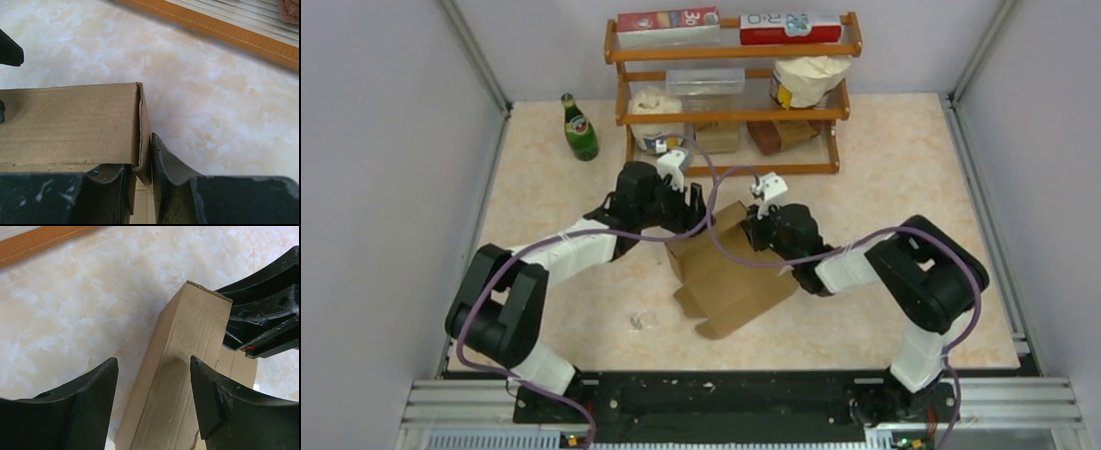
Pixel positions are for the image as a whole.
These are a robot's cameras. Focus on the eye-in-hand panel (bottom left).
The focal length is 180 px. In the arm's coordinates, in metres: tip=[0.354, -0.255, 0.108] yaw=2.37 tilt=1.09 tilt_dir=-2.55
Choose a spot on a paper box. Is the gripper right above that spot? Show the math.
Paper box: pixel (182, 380)
Going straight down, the gripper lands at: (128, 365)
Offset right in the image ≈ 0.024 m
Offset up in the image ≈ -0.014 m
Image right, in the arm's axes = (cos(yaw), sin(yaw)) = (cos(2.37), sin(2.37)) = (-0.717, 0.697)
Image up, in the arm's axes = (-sin(yaw), cos(yaw)) = (-0.697, -0.717)
Move = offset right × image right + offset up × image up = 0.024 × (-0.717, 0.697) + (-0.014) × (-0.697, -0.717) = (-0.007, 0.027) m
Goal = tip + move = (0.354, -0.255) + (-0.007, 0.027) = (0.347, -0.228) m
Length of the move = √((-0.007)² + 0.027²) = 0.028 m
Lined up (within 0.02 m)? 0.028 ≥ 0.02, so no
